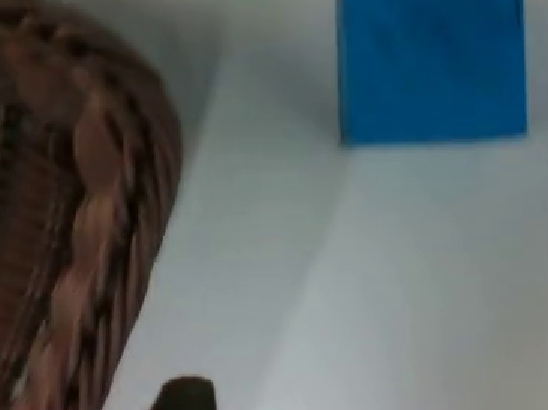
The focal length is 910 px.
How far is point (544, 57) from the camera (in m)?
0.30
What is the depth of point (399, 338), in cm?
29.8
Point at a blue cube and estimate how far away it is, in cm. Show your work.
Pixel: (430, 29)
Edges: (338, 53), (522, 46)
Size in the image = √((522 − 338)² + (53 − 46)²) = 184 px
Actual size ≈ 4.9 cm
Distance = focal length × actual size ÷ size in the image = 910 × 4.9 ÷ 184 = 24.2 cm
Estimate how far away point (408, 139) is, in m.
0.25
